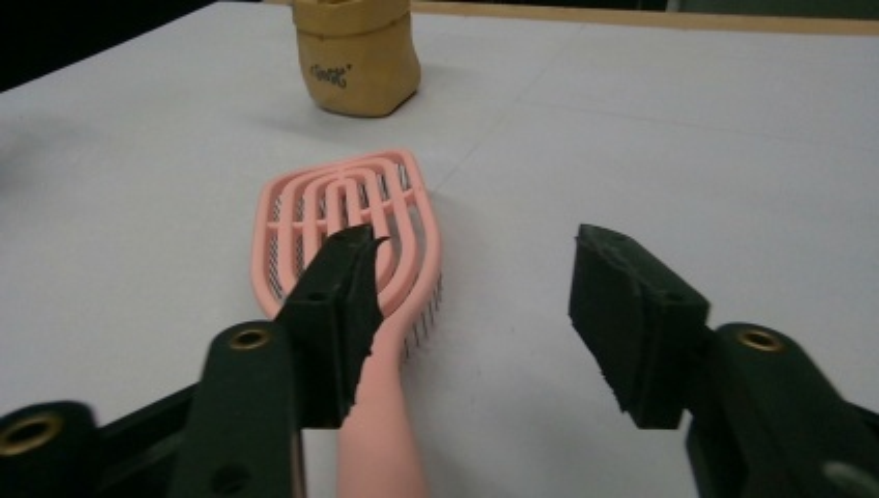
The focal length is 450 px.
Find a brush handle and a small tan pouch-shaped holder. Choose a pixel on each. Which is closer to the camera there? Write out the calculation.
Brush handle: at (380, 461), depth ≈ 12.2 cm
Small tan pouch-shaped holder: at (357, 59), depth ≈ 28.6 cm
Depths: 12.2 < 28.6
Closer to the camera: brush handle
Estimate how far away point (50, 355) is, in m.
0.20
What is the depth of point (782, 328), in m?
0.16
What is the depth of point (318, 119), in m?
0.33
